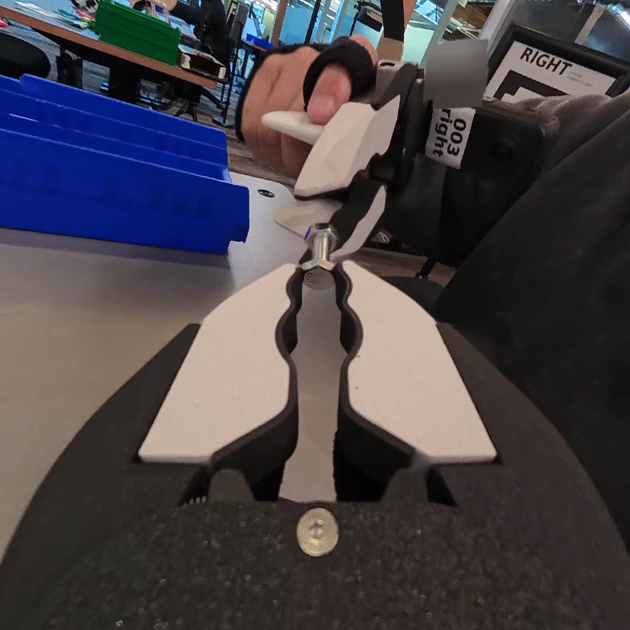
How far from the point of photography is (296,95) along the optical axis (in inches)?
7.82

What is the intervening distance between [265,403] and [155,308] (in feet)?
0.989

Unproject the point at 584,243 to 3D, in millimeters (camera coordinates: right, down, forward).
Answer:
(251, -67, 309)

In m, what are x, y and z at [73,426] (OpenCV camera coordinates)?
(-0.157, 0.072, 0.236)

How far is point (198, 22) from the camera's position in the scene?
9.022 ft

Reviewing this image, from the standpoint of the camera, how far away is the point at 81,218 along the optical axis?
361mm

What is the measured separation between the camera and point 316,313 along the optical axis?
0.423 metres

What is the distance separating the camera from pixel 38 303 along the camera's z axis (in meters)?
0.297

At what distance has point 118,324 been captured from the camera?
30.9 cm

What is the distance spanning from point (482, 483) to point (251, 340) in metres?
0.058

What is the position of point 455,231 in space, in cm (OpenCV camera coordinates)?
(17.8, -10.6, 42.3)

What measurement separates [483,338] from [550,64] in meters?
0.598

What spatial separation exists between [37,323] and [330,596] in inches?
12.87

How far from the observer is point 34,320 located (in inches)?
11.18

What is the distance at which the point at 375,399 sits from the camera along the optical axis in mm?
74

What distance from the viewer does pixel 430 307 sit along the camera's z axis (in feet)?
1.885

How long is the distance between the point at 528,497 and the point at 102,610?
62 millimetres

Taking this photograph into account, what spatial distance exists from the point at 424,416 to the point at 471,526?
22 mm
